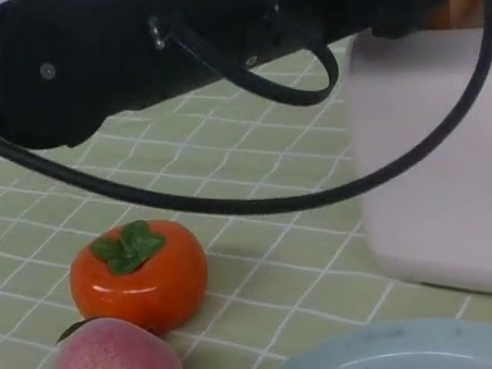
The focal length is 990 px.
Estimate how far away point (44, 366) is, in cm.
66.6
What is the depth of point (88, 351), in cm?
53.3
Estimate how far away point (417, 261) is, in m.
0.560
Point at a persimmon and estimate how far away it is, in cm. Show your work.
Pixel: (140, 267)
Edges: (75, 258), (205, 286)
Size in the image = √((205 − 75)² + (286 − 258)²) = 133 px
Physical size ≈ 8.6 cm
Depth = focal length × physical size ÷ size in the image = 990 × 8.6 ÷ 133 = 64.0 cm
